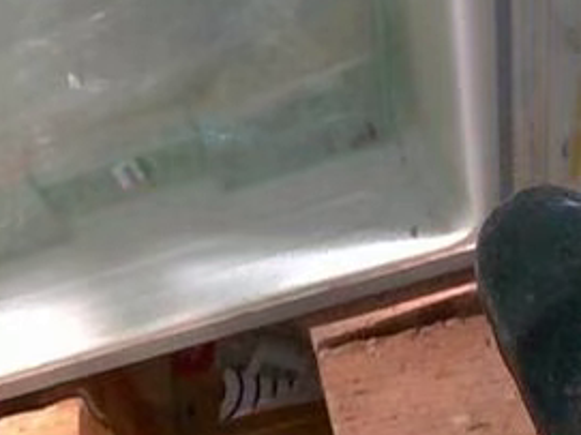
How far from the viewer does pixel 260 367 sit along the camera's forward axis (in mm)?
749

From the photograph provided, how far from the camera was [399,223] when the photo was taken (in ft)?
1.714

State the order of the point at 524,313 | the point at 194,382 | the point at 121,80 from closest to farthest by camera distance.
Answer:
1. the point at 524,313
2. the point at 121,80
3. the point at 194,382

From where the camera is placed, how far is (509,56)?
0.370m

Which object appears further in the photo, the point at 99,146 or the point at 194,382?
the point at 194,382

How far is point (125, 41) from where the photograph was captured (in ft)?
1.507

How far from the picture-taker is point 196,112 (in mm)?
514

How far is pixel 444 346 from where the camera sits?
0.522 m

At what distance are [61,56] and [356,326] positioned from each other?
0.769 feet

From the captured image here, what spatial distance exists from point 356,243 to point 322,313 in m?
0.050

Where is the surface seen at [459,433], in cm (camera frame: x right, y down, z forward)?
(8.9, 11.7, 49.2)

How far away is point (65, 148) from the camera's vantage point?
51.2cm

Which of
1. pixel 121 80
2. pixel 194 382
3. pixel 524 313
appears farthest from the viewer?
pixel 194 382

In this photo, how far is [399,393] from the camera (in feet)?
1.675

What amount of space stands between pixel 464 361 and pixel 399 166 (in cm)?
12.1

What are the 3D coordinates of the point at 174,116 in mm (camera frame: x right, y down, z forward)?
(-70, -60, 513)

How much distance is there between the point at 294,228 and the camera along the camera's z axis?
537mm

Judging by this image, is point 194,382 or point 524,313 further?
point 194,382

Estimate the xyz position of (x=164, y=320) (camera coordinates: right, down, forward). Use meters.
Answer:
(-0.076, 0.061, 0.516)

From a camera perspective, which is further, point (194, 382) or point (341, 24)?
point (194, 382)

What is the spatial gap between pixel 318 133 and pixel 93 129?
5.52 inches

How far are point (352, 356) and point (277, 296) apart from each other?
5.9 centimetres

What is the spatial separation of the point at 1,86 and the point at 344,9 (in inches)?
7.57
